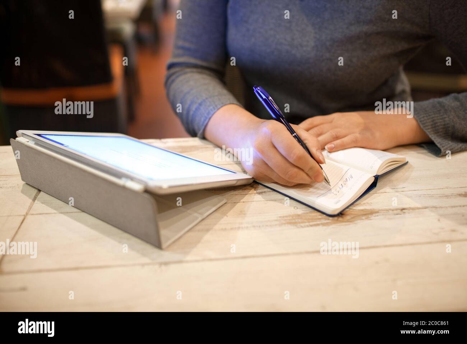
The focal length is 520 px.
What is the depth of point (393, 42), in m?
0.689
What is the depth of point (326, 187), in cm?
54.9
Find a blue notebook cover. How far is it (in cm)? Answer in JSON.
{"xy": [338, 213], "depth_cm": 52.1}
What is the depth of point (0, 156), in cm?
63.0
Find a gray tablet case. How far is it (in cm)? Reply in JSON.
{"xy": [112, 195], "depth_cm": 47.5}
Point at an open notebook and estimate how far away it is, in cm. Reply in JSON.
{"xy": [342, 179], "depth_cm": 55.9}
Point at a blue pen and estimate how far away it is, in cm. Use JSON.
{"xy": [282, 120], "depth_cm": 56.9}
